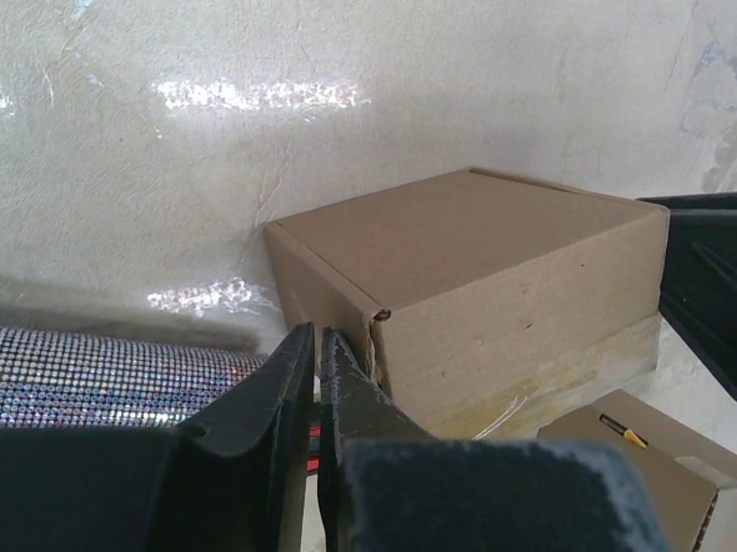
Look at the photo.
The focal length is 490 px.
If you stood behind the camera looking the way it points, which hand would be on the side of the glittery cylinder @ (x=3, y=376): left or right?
Left
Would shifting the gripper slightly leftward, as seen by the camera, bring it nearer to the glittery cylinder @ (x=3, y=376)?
Yes
